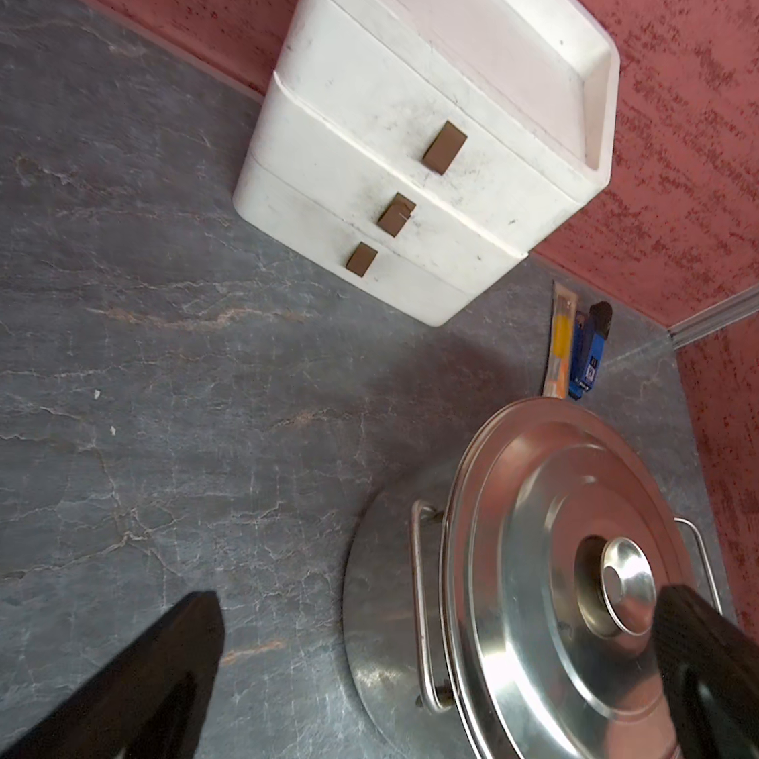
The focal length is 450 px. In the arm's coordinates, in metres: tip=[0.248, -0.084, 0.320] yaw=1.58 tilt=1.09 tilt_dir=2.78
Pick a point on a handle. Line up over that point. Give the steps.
Handle: pixel (436, 696)
Spot straight below the gripper: (191, 617)
Error right in the image ≈ 0.114 m
Error up in the image ≈ -0.038 m
Image right, in the arm's axes = (cos(yaw), sin(yaw)) = (cos(1.58), sin(1.58)) = (-0.009, 1.000)
Image up, in the arm's axes = (-sin(yaw), cos(yaw)) = (-1.000, -0.009)
Move = error right × image right + error up × image up = 0.114 × (-0.009, 1.000) + (-0.038) × (-1.000, -0.009) = (0.037, 0.114) m
Target = tip + move = (0.248, -0.084) + (0.037, 0.114) = (0.285, 0.030) m
Distance to move = √(0.037² + 0.114²) = 0.120 m
Lined up to begin with (within 0.02 m)? 0.120 ≥ 0.02, so no
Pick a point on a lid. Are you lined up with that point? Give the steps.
Lid: pixel (561, 539)
Spot straight below the gripper: (191, 617)
Error right in the image ≈ 0.183 m
Error up in the image ≈ 0.041 m
Image right, in the arm's axes = (cos(yaw), sin(yaw)) = (cos(1.58), sin(1.58)) = (-0.009, 1.000)
Image up, in the arm's axes = (-sin(yaw), cos(yaw)) = (-1.000, -0.009)
Move = error right × image right + error up × image up = 0.183 × (-0.009, 1.000) + 0.041 × (-1.000, -0.009) = (-0.043, 0.183) m
Target = tip + move = (0.248, -0.084) + (-0.043, 0.183) = (0.205, 0.099) m
Distance to move = √((-0.043)² + 0.183²) = 0.188 m
Lined up (within 0.02 m)? 0.188 ≥ 0.02, so no
